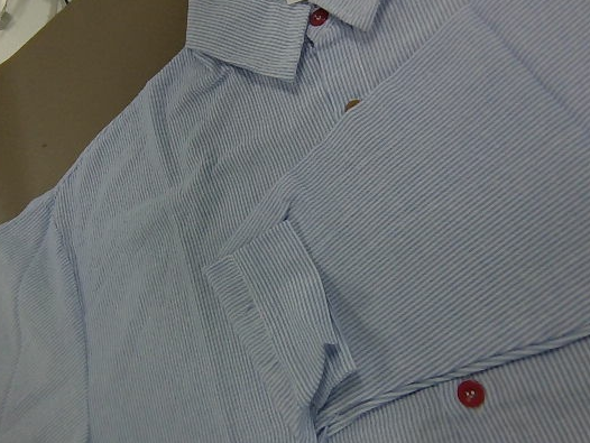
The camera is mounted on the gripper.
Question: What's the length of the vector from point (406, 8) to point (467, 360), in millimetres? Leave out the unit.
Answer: 204

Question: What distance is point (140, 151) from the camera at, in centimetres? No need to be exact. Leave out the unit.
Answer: 40

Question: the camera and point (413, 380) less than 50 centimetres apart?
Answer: yes

